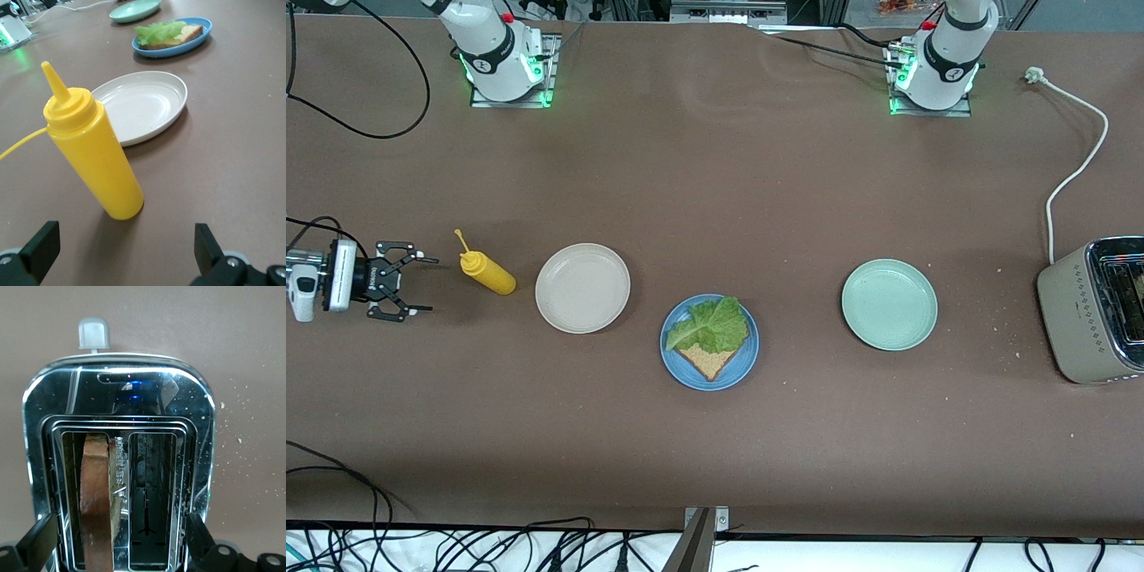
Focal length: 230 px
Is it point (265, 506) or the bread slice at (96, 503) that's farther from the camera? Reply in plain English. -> Point (265, 506) is more distant.
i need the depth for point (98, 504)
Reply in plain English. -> About 5.6 inches from the camera.
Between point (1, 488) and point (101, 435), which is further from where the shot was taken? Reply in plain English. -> Point (1, 488) is deeper.
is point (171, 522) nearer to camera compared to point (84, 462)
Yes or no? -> no
